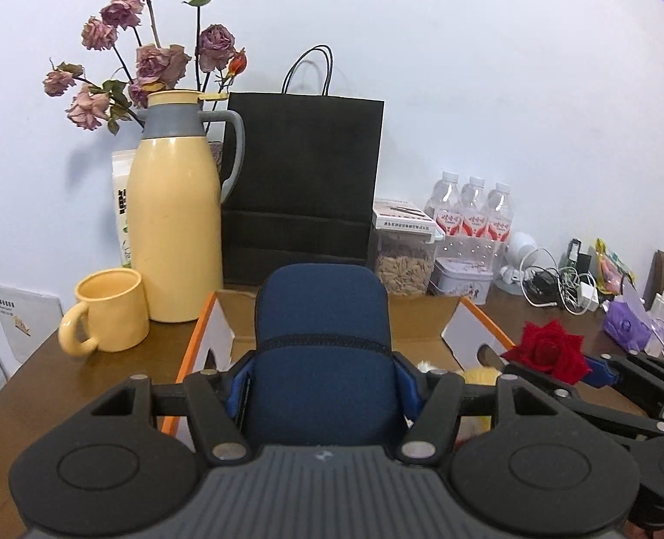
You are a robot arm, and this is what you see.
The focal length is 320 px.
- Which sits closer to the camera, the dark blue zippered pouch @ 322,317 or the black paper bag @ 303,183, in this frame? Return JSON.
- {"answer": "dark blue zippered pouch"}
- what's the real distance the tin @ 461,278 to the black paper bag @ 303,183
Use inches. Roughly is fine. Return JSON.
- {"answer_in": 13}
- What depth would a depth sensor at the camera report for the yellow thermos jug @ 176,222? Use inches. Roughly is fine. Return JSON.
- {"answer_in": 15}
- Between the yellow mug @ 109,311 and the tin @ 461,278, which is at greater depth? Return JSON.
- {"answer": "tin"}
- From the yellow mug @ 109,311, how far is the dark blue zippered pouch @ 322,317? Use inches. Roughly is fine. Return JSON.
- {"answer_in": 12}
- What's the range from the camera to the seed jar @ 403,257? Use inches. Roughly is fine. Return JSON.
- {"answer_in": 21}
